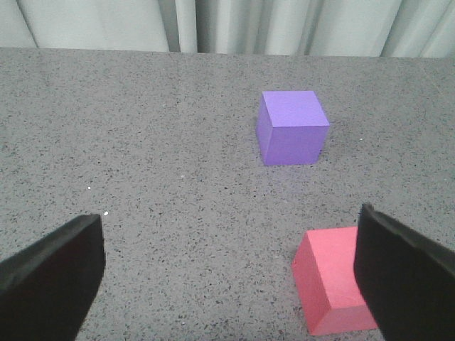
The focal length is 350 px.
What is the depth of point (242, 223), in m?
0.340
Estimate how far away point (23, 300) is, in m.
0.064
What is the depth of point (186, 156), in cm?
39.8
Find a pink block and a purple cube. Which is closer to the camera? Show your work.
Pink block: pixel (334, 305), depth ~ 23.1 cm
Purple cube: pixel (293, 123), depth ~ 35.8 cm
Compare the depths: 23.1 < 35.8
Answer: pink block
